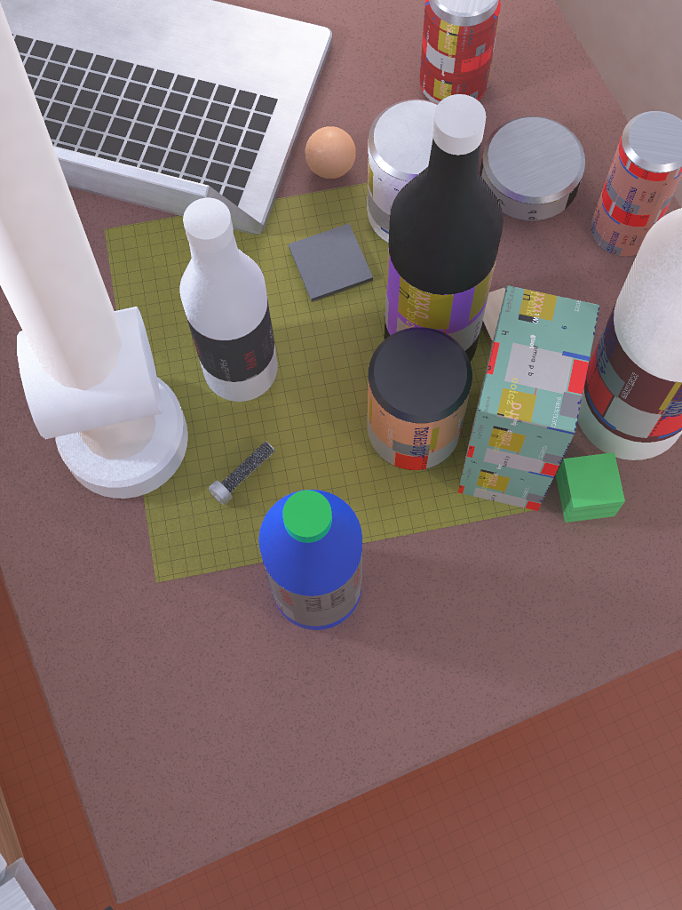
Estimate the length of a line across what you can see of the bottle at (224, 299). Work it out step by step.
Actual size ≈ 5.8 cm
Opposite edges: (184, 309), (265, 289)
Apparent size = sqrt((265 - 184)^2 + (309 - 289)^2) = 83 px
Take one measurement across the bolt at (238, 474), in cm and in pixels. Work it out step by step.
Actual size ≈ 6.0 cm
Opposite edges: (215, 498), (269, 444)
Apparent size = sqrt((269 - 215)^2 + (498 - 444)^2) = 76 px
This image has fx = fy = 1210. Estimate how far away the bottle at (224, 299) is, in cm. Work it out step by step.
Distance = focal length * actual size / apparent size = 1210 * 5.8 / 83 = 84.6 cm
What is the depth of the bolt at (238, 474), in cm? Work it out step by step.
Distance = focal length * actual size / apparent size = 1210 * 6.0 / 76 = 95.5 cm
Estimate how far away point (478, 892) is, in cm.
143.6
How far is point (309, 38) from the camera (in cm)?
107.2
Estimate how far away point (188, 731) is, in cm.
88.3
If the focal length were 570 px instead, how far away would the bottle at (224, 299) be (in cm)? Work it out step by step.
Distance = focal length * actual size / apparent size = 570 * 5.8 / 83 = 39.8 cm
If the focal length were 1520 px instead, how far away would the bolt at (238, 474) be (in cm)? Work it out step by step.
Distance = focal length * actual size / apparent size = 1520 * 6.0 / 76 = 120.0 cm
